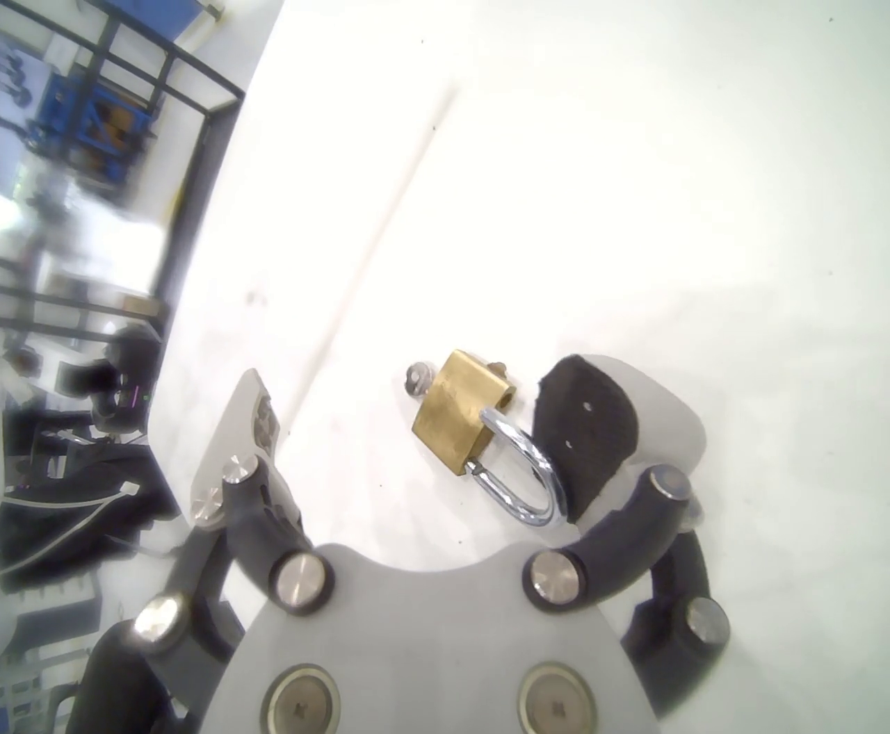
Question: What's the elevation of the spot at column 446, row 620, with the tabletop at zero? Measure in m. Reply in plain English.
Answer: Its height is 0.086 metres.

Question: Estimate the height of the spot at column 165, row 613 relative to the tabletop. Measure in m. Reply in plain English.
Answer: It's 0.110 metres up.

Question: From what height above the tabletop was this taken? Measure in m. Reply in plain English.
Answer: It's 0.136 metres up.

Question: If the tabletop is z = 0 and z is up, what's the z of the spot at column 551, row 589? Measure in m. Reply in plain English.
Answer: Its height is 0.075 metres.

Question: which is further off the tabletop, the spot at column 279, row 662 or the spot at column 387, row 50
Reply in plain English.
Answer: The spot at column 279, row 662 is higher.

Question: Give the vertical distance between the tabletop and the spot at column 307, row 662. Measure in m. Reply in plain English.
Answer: Its height is 0.101 metres.

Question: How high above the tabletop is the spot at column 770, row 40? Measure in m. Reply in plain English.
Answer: Its height is 0.000 metres.

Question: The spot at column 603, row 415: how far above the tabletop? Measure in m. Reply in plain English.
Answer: Its height is 0.045 metres.

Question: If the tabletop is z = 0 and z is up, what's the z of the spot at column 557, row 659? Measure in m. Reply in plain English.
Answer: It's 0.079 metres up.

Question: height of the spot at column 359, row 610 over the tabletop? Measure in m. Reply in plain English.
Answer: Its height is 0.093 metres.

